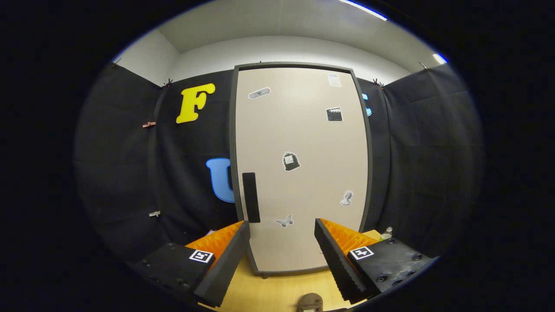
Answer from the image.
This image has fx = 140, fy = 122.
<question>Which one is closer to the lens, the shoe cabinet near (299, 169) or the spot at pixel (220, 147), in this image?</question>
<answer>the shoe cabinet near (299, 169)</answer>
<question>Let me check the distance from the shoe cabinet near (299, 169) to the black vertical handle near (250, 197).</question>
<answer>0.14 m</answer>
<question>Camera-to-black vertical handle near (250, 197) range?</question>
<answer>0.34 m</answer>
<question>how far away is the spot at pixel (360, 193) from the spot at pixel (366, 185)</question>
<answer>0.03 m</answer>
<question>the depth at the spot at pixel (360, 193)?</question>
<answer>0.35 m</answer>
